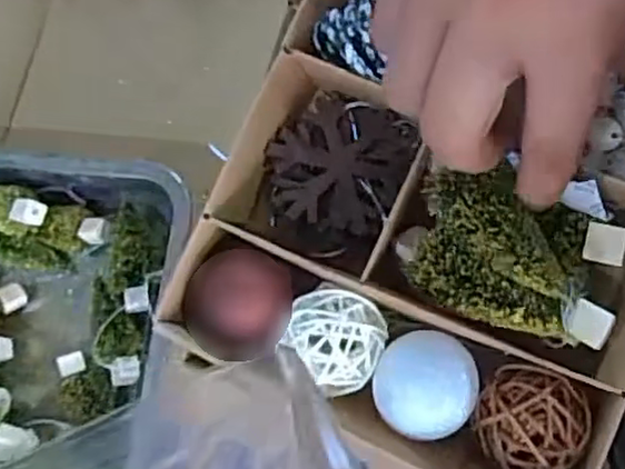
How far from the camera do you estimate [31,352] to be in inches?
23.71

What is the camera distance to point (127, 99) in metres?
0.62

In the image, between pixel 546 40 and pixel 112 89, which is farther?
pixel 112 89

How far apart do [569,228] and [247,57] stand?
1.321 ft

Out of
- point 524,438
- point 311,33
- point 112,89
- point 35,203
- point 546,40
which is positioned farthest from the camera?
point 112,89

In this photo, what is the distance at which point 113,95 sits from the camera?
0.61 metres

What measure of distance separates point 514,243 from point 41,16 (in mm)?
483

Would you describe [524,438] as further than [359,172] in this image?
No

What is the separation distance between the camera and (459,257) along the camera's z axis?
0.26 m

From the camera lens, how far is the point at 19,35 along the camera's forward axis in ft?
1.99

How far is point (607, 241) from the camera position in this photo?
0.873 ft

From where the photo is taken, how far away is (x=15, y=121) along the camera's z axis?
0.61m

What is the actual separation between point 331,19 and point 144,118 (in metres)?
0.35

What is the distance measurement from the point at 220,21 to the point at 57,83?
133 millimetres

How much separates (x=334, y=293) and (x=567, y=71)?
12.2 cm

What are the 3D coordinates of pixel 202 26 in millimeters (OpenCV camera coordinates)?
(-85, -169, 606)

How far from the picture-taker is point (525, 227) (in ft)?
0.82

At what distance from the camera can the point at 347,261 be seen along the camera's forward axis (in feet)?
0.97

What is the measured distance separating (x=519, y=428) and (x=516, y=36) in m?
0.14

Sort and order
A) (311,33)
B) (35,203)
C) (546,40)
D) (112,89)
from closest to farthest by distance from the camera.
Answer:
(546,40)
(311,33)
(35,203)
(112,89)

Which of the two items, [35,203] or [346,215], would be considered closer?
[346,215]

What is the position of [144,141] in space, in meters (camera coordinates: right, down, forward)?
(-0.125, -0.073, 0.597)

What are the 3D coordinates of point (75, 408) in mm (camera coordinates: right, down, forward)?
(-153, 114, 542)
